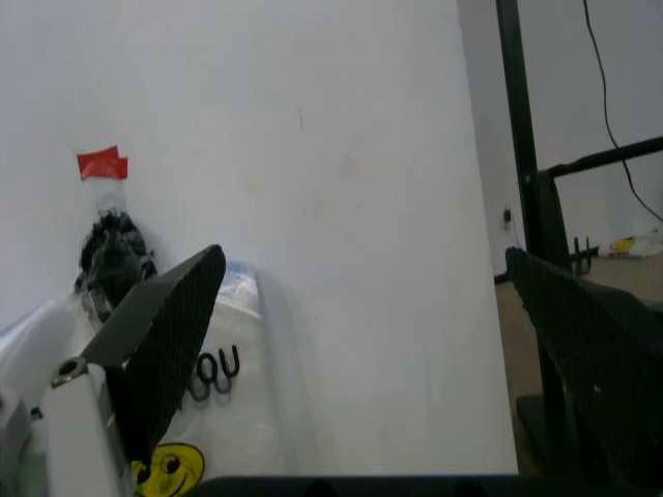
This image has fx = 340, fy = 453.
Of the spot at (565, 124) and the spot at (392, 428), is the latter farther from the camera? -> no
Would you say the spot at (425, 299) lies more than 20 centimetres from where the camera is? -> yes
I'd like the distance from the camera to the spot at (445, 120). A rough figure will do. -> about 47 centimetres
Tell me which of the spot at (564, 422) and the spot at (149, 396) sits nearer to the lens. -> the spot at (149, 396)
Please report the distance between the lens and the spot at (459, 93). A rough figure will do. -> about 47 centimetres
Using depth, how far is the spot at (564, 422) from the spot at (149, 396)? A rough figure will do. -> about 95 centimetres
